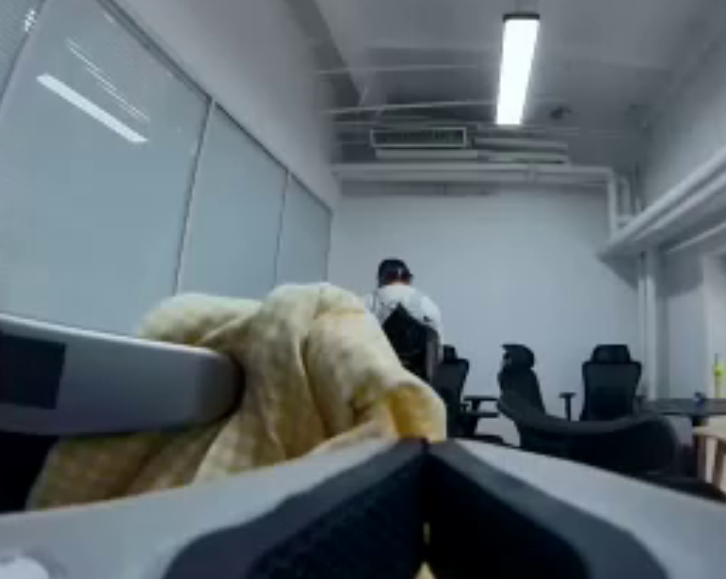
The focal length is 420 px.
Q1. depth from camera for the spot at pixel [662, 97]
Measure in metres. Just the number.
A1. 3.107

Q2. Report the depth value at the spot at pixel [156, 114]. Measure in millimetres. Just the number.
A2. 2060

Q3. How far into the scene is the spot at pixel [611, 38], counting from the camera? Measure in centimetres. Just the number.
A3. 269.1

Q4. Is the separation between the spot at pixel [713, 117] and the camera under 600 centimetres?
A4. Yes

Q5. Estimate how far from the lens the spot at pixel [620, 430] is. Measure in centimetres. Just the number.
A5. 66.6

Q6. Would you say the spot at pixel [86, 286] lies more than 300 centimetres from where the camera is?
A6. No

